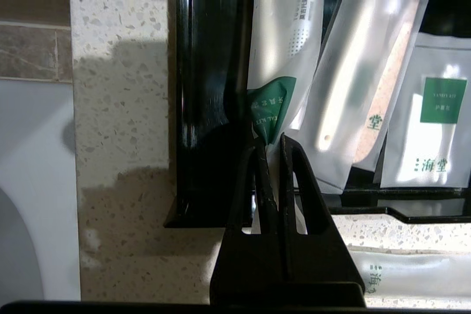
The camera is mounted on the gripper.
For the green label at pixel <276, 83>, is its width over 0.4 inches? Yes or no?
yes
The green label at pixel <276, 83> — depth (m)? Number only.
0.147
